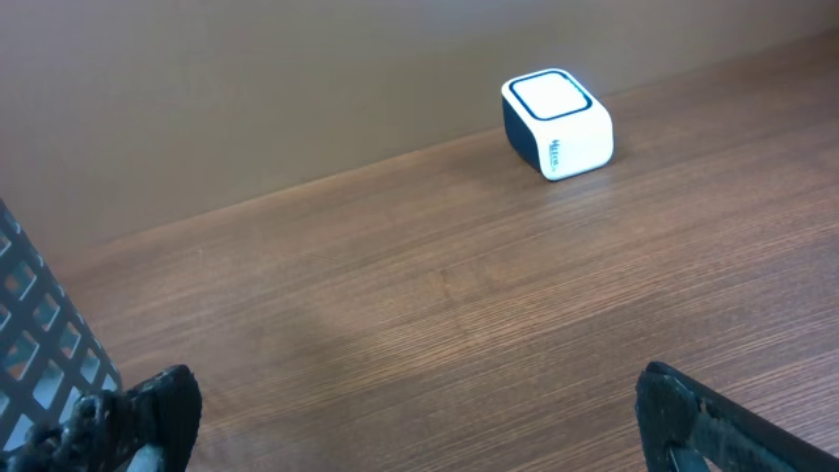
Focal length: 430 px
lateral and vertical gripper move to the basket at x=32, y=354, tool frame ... 7.9 inches left; 3.1 inches down
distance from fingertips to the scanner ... 16.2 inches
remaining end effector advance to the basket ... 3.8 inches
